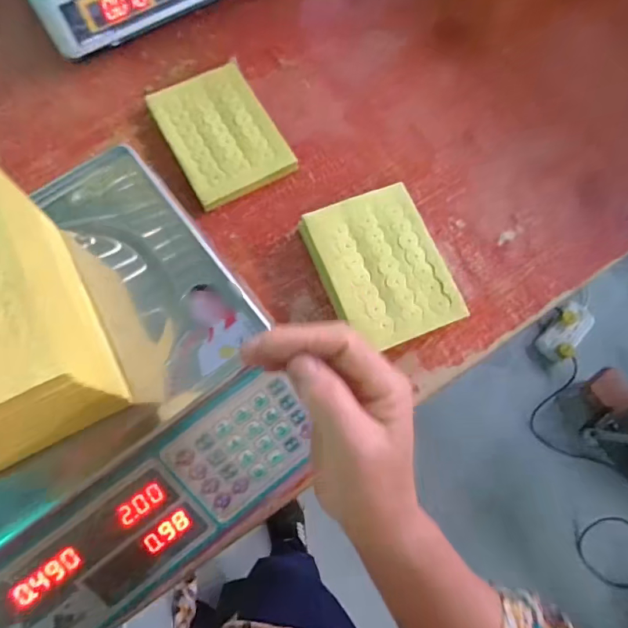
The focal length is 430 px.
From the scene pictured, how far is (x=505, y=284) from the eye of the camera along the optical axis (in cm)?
46.5

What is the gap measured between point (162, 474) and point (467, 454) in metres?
1.26

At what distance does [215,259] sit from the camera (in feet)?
1.17

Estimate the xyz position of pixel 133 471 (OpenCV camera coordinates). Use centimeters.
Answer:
(-13.8, 12.1, 33.2)

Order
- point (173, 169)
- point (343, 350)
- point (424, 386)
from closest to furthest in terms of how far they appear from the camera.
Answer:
point (343, 350) < point (424, 386) < point (173, 169)

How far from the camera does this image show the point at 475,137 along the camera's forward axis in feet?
1.68

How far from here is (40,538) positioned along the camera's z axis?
0.32 meters

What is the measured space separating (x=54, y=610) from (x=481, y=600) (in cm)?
31.1

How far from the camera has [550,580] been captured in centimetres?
124.0

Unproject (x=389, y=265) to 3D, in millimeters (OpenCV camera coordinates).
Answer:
(77, -49, 437)

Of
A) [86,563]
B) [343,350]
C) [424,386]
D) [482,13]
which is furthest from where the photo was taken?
[482,13]

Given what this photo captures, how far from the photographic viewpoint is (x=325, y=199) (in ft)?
1.60

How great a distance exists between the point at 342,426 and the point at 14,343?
0.17 metres

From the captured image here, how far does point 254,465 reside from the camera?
36.5 cm

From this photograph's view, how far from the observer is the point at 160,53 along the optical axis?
1.728ft

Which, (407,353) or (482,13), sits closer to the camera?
(407,353)

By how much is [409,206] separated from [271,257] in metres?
0.15

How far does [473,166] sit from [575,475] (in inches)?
45.40

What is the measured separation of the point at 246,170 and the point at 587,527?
56.56 inches

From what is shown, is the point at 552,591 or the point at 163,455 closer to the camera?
the point at 163,455

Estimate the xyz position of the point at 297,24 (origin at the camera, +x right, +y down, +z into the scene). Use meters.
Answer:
(-0.021, -0.365, 0.546)

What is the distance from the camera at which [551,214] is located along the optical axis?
0.49 m

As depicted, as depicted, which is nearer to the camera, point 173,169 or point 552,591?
point 173,169
